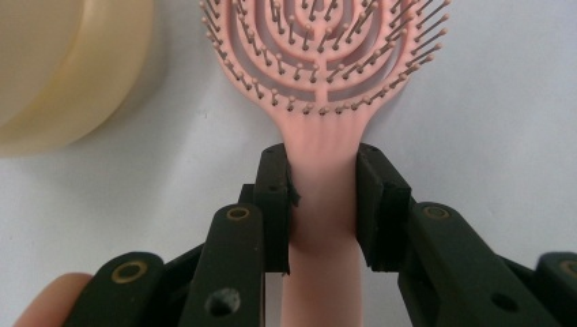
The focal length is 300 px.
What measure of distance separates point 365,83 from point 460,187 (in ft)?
0.200

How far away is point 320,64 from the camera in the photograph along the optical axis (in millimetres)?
83

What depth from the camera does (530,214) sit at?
11.3cm

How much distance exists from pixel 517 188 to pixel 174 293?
0.406ft

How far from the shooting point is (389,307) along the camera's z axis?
0.118 meters

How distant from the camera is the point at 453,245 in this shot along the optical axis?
0.198 ft

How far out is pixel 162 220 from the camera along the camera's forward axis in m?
0.120

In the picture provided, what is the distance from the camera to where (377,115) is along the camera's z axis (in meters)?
0.112

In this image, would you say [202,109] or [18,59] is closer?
[18,59]

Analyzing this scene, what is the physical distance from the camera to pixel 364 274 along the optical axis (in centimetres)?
11.5

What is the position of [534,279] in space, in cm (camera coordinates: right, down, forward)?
(5.0, 2.4, 5.9)

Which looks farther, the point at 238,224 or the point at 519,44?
the point at 519,44

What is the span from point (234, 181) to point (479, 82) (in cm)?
10.0

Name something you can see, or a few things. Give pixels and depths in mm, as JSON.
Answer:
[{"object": "pink hairbrush", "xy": [325, 87], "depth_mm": 84}]

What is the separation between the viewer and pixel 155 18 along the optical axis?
0.114m

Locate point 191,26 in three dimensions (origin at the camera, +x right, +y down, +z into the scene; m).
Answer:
(-0.038, -0.053, 0.113)

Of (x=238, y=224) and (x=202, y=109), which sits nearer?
(x=238, y=224)

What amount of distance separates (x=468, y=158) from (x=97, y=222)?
0.495 feet
